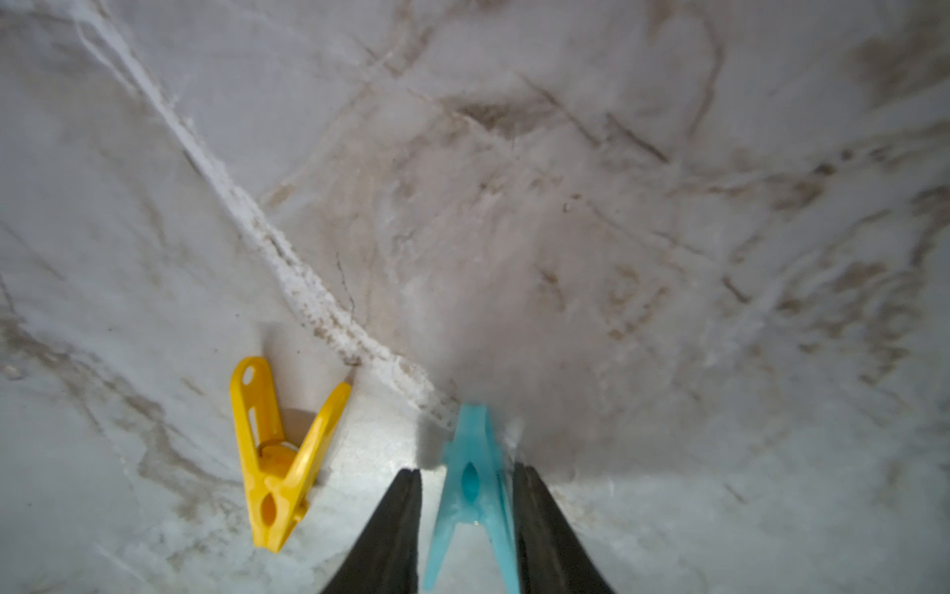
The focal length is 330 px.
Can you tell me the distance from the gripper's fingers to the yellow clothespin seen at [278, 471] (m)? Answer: 0.055
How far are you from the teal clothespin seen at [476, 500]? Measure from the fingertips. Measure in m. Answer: 0.008
